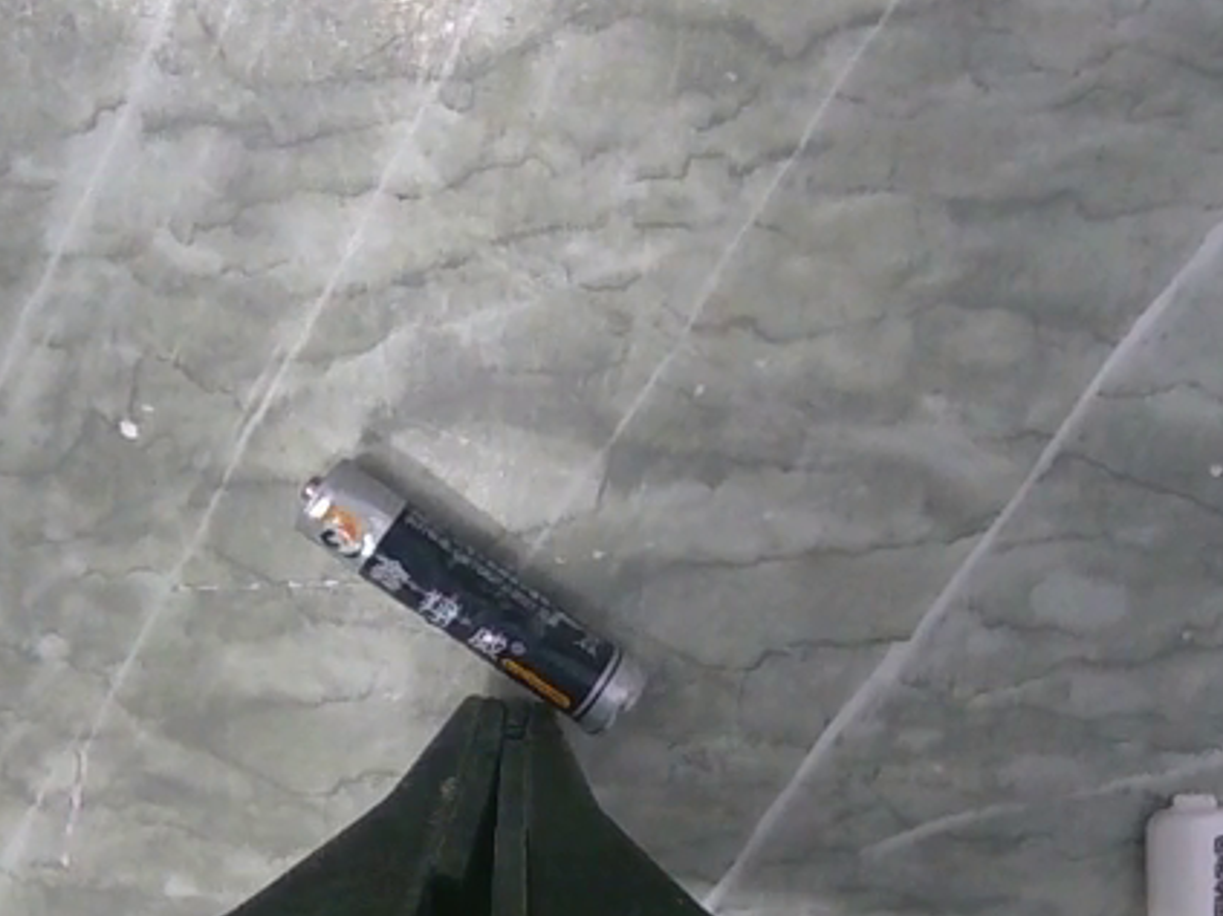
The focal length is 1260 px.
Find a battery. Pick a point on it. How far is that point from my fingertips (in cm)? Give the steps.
Where the fingertips would meet: pixel (503, 721), depth ≈ 14.9 cm
Battery: pixel (550, 654), depth ≈ 14.3 cm
Ahead = object depth − fingertip depth = 14.3 − 14.9 = -0.6 cm
Right of the fingertips ≈ 0.6 cm
Down from the fingertips ≈ -0.8 cm
Distance = √(ahead² + right² + down²) = √((-0.6)² + 0.6² + (-0.8)²) = 1.2 cm
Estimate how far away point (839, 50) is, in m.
0.121
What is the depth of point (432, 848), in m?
0.095
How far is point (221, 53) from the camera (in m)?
0.130
